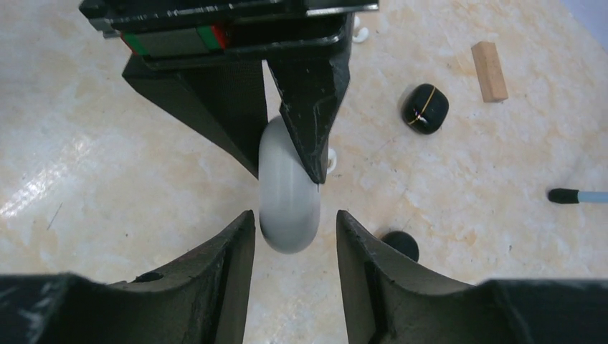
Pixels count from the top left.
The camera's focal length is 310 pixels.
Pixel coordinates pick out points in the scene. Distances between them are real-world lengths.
Point 467,43 lies at a distance from point 229,133 of about 39.5cm.
Given point 164,69 and point 467,43, the farther one from the lens is point 467,43.
Measured in 3D, the distance from point 388,84 to point 434,236 is 17.0cm.
Measured from the camera, point 388,84 is 34.1cm away.
The distance from the camera to point 412,256 comes out to 28.0cm.
The real-world distance between point 164,69 and point 412,256 is approximately 25.7cm.
